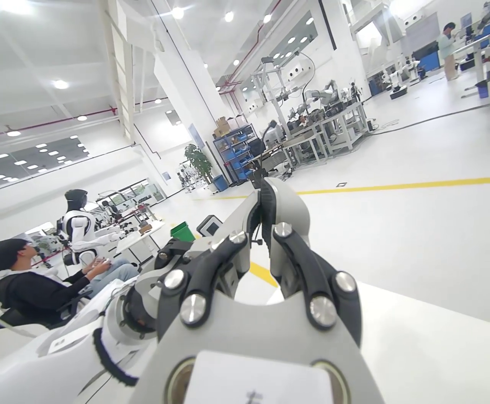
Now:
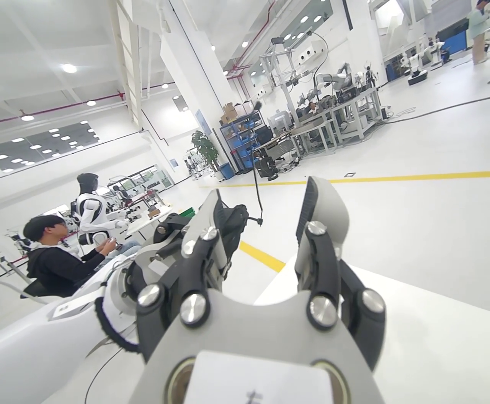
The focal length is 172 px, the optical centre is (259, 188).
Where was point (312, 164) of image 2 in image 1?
[305, 175]
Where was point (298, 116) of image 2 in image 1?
[289, 129]
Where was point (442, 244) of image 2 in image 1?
[433, 251]
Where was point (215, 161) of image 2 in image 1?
[208, 173]
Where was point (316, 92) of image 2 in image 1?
[305, 106]
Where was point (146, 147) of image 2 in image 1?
[137, 161]
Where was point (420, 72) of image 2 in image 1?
[400, 87]
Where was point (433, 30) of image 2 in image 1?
[409, 50]
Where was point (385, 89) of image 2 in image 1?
[369, 103]
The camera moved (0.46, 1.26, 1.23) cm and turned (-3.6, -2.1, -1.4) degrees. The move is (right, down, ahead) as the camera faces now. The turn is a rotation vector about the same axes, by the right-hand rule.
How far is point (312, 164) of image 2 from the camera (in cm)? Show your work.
Same point in image 1: (305, 175)
Lens distortion: small
With the camera's turn undone = (305, 175) rotated by (3.6, 2.1, 1.4) degrees = (313, 165)
Parallax in x = 313 − 312 = 1 px, too small to triangulate
Depth ≈ 345.1 cm
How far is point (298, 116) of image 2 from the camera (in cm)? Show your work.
Same point in image 1: (289, 129)
Lens distortion: small
With the camera's turn undone = (289, 129) rotated by (3.6, 2.1, 1.4) degrees = (298, 117)
Parallax in y = 117 − 116 = 1 px, too small to triangulate
Depth ≈ 430.3 cm
